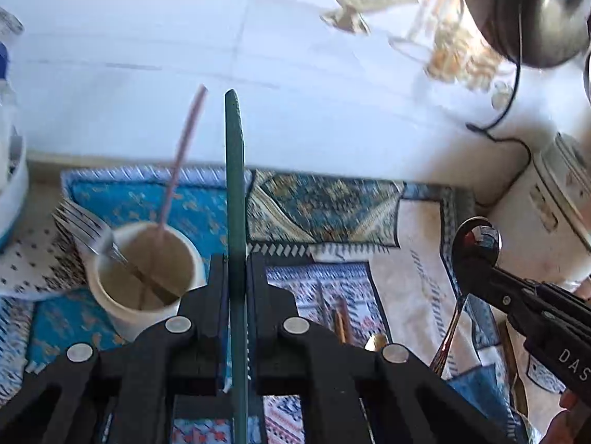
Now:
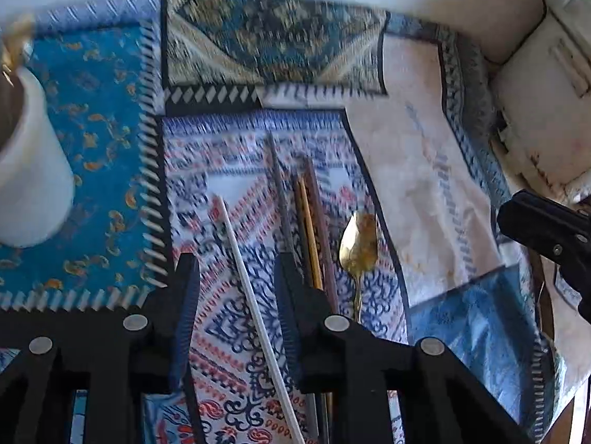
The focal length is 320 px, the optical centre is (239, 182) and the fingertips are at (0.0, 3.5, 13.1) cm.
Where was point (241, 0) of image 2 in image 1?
[305, 180]
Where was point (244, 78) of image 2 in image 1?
[301, 238]
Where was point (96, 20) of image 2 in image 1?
[202, 182]
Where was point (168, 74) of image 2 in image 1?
[249, 231]
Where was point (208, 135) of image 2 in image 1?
[279, 281]
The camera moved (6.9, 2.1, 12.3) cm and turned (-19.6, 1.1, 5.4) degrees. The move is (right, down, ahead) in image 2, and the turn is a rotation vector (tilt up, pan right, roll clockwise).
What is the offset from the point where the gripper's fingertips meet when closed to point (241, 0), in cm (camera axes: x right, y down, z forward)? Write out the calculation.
Same point in image 1: (305, 180)
Lens distortion: too large to triangulate
Depth ≈ 25.8 cm
Right of the camera ≈ 0.2 cm
Down from the camera ≈ -16.6 cm
From the fingertips = (right, down, depth) − fingertips = (0.2, -16.6, 25.8) − (0.0, 3.5, 13.1) = (0.2, -20.1, 12.7) cm
Between the fingers? no
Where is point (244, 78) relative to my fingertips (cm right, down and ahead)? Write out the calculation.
Same point in image 1: (301, 238)
Lens distortion: small
Corrected for the turn = (301, 238) rotated by (19.6, -1.1, -5.4) degrees = (295, 122)
Shift in x = 295 − 244 = 51 px
Pixels from centre = 295 − 239 = 56 px
Depth = (focal length × move right − pixels from centre × move ahead) / shift = (320 × 6.9 − 56 × 12.3) / 51 = (2208 − 688.8) / 51 = 1519.2 / 51 = 29.8 cm
Right of the camera ≈ 0.5 cm
Down from the camera ≈ -10.0 cm
From the fingertips = (right, down, depth) − fingertips = (0.5, -10.0, 29.8) − (0.0, 3.5, 13.1) = (0.5, -13.5, 16.7) cm
Between the fingers? no
